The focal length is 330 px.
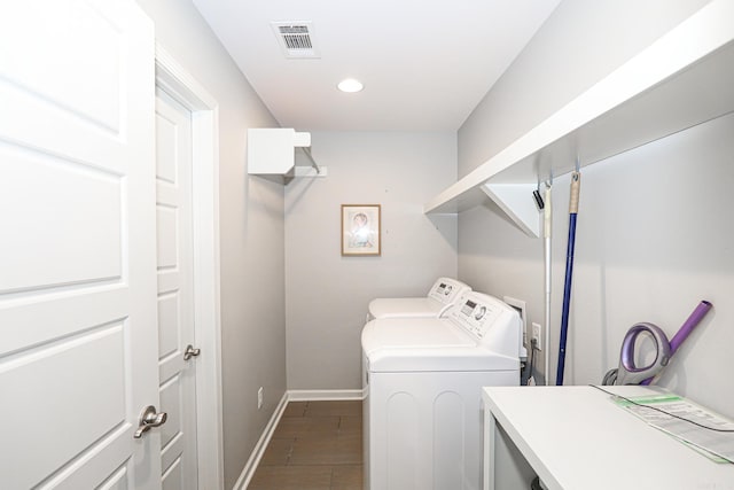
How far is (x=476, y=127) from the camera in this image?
249 centimetres

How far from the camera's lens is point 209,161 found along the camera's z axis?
1582 mm

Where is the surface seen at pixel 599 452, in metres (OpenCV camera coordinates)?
(0.50, 0.45, 0.71)

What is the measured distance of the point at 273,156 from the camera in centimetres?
209

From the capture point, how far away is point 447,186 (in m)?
3.03

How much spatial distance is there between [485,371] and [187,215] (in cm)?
154

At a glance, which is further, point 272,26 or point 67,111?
point 272,26

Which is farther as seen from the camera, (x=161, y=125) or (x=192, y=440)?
(x=192, y=440)

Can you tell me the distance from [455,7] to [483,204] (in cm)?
130

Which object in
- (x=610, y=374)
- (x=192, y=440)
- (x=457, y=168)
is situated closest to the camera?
(x=610, y=374)

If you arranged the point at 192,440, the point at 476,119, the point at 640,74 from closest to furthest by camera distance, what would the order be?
the point at 640,74
the point at 192,440
the point at 476,119

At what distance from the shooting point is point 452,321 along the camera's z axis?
197 centimetres

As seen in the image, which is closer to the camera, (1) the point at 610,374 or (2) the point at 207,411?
(1) the point at 610,374

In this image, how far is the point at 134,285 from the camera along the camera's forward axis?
3.02ft

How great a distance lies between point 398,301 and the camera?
8.73 ft

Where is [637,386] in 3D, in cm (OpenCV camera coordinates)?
(82, 43, 100)

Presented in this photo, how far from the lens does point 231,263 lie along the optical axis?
6.00 feet

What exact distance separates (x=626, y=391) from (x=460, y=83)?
185cm

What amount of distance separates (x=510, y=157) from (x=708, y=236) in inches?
22.7

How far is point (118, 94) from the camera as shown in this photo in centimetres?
87

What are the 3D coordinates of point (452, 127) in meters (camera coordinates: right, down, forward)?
(0.76, -1.04, 2.91)

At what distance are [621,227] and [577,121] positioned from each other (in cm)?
50

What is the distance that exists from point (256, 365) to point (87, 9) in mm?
2018
